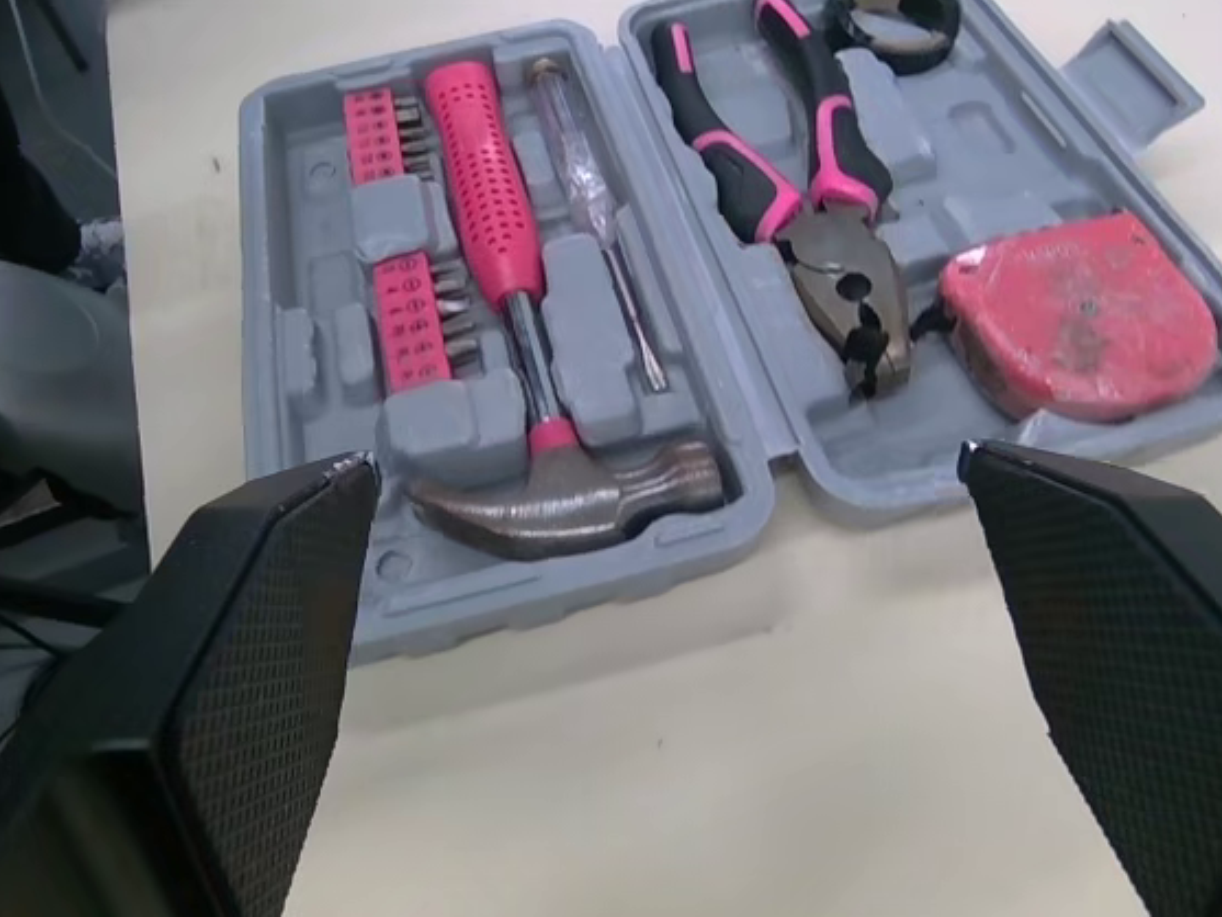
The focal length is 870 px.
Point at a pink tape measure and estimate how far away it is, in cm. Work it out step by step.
Position in the image: (1078, 314)
Endpoints: (965, 362), (1194, 285)
Apparent span = sqrt((1194 - 965)^2 + (362 - 285)^2) = 242 px
Physical span ≈ 5.8 cm
Distance = focal length * physical span / apparent span = 870 * 5.8 / 242 = 20.9 cm
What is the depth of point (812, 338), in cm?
22.1
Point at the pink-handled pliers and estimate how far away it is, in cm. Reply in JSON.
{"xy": [845, 145], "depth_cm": 25.1}
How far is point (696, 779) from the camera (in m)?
0.183
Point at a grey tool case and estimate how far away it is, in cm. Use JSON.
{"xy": [1021, 152], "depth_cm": 25.5}
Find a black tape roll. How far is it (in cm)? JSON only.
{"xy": [894, 16], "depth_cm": 29.9}
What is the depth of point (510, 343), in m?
0.235
